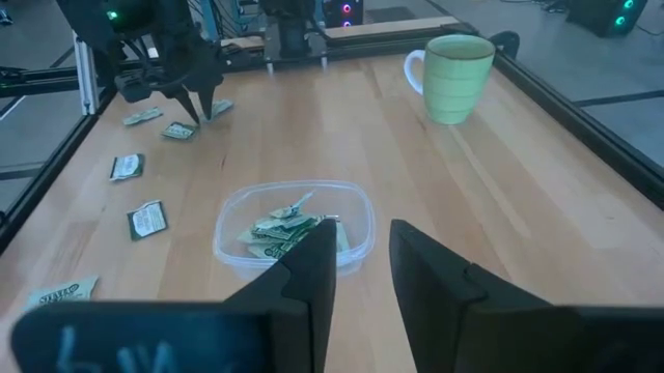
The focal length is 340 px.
**Question:** Give the depth of the green mug at pixel (458, 57) relative to the camera. Roughly is fine.
**Answer:** ~0.42m

**Question:** In the left-right direction, how far is the green mug at pixel (458, 57) from the fingers? Roughly is fine.
**Answer:** right: 0.15m

**Question:** Should you shift left or right to be lined up with the green-and-white packet at pixel (146, 218)?
**Answer:** left

**Question:** Give the along-axis distance from the fingertip plane to the green-and-white packet at pixel (146, 218). Roughly is fine.
**Answer:** ~0.25m

